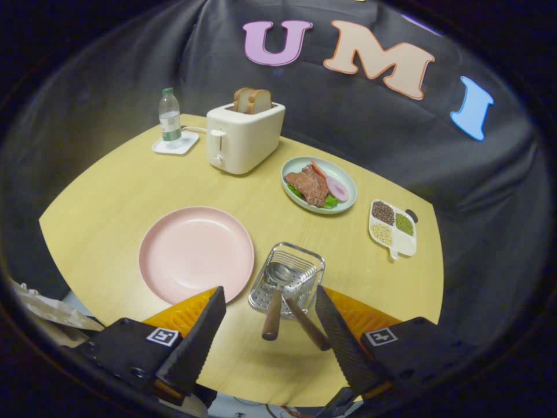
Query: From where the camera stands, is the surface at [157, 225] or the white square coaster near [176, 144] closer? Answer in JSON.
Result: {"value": "surface at [157, 225]"}
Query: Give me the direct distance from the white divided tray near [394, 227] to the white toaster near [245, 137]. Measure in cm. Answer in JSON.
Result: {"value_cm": 42.1}
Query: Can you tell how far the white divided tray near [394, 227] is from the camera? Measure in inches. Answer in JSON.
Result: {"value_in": 16.0}
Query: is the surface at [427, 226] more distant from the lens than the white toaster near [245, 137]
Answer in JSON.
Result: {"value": true}
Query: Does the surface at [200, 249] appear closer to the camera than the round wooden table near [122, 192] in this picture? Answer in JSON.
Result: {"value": true}
